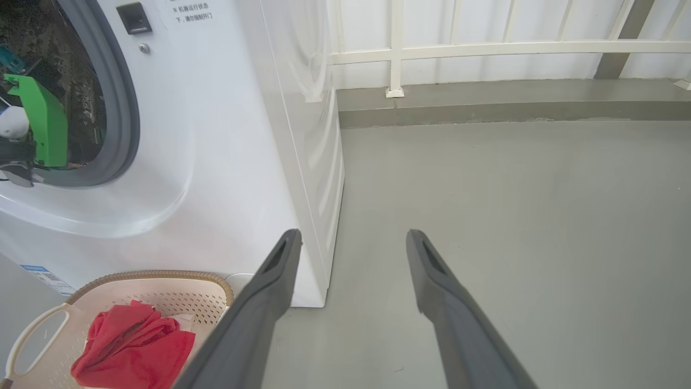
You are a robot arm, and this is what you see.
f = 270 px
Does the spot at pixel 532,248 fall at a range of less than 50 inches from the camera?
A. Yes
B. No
A. Yes
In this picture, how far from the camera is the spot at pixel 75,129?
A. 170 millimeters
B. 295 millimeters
B. 295 millimeters
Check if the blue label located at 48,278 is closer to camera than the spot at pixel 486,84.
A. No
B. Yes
B. Yes
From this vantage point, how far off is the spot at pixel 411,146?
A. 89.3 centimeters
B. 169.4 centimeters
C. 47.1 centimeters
A. 89.3 centimeters
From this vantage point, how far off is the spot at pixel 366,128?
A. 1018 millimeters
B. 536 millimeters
A. 1018 millimeters
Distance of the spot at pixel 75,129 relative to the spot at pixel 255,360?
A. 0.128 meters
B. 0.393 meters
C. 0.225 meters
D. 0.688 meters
B. 0.393 meters
